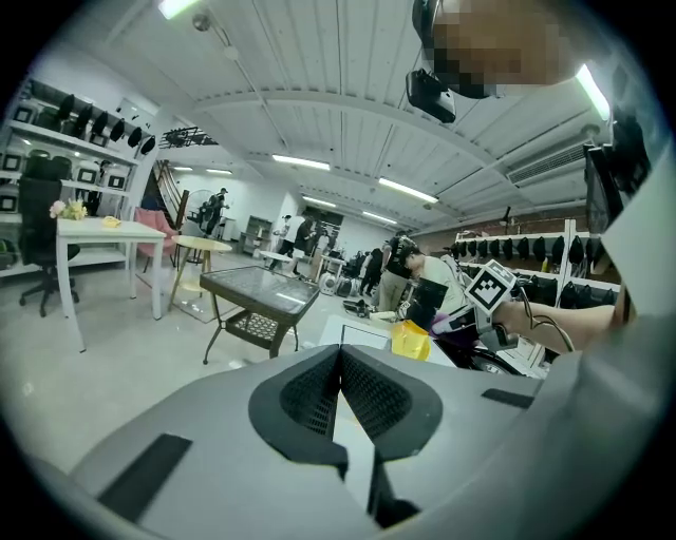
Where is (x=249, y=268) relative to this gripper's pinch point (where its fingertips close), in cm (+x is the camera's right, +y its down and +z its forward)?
(-72.5, -4.1, 110.9)

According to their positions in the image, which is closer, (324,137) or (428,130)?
(428,130)

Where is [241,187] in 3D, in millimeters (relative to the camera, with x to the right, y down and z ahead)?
(-3055, -2554, 4350)

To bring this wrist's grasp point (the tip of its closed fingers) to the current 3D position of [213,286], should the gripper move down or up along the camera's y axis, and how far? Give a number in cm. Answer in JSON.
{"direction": "down", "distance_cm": 5.1}

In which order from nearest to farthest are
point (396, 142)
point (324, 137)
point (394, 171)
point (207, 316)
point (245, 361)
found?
1. point (245, 361)
2. point (207, 316)
3. point (396, 142)
4. point (324, 137)
5. point (394, 171)

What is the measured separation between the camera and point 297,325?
6.059 ft

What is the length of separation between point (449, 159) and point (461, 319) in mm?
2989

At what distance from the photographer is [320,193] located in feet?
15.812

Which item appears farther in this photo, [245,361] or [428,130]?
[428,130]

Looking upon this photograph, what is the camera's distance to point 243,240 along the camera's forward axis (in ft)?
15.415

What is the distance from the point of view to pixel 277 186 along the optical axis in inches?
173.61

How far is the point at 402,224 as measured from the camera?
4790mm

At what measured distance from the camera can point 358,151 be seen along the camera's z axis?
8.744 ft

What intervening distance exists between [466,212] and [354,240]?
10.766ft

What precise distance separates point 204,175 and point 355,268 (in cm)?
620.3

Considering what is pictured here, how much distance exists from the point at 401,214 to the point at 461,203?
2.075 m

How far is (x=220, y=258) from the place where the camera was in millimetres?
3365

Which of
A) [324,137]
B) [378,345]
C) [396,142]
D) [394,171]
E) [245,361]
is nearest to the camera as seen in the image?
[378,345]

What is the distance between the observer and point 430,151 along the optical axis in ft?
6.578

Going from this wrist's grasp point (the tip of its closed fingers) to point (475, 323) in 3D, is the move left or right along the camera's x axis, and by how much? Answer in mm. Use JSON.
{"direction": "right", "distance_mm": 250}

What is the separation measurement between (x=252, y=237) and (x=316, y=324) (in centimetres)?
393.3

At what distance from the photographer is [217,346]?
1.079m

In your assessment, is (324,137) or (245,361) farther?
(324,137)

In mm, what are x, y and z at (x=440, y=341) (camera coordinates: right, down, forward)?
(232, 167, 302)

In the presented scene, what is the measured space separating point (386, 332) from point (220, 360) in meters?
1.271

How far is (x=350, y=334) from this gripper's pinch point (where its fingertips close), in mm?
336

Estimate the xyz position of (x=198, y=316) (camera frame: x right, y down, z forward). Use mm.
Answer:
(-1427, 516, 1296)
